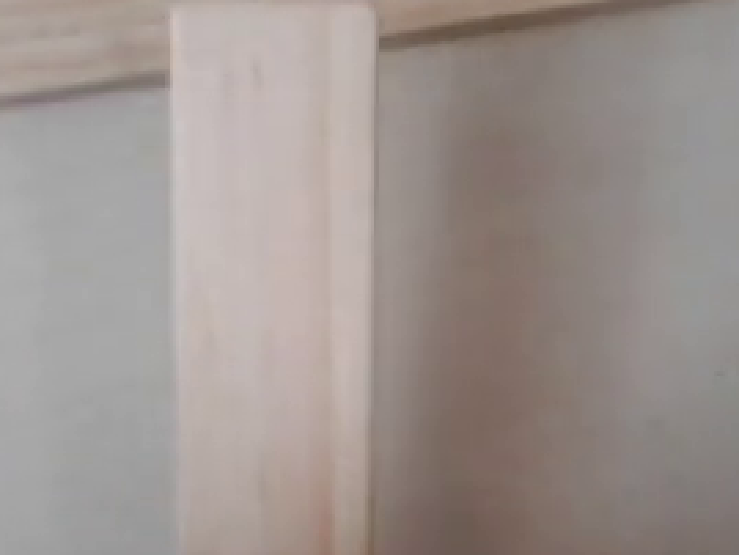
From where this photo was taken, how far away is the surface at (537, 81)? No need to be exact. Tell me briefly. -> It's about 160 mm away.
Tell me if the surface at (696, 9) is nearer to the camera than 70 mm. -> nope
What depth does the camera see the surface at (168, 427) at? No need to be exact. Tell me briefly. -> Estimated at 148 mm.
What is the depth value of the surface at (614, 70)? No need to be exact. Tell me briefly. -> The depth is 162 mm.
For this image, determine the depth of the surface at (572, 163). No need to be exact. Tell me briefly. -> 161 mm, roughly.
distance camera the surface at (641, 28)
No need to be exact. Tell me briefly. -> That's 162 mm.
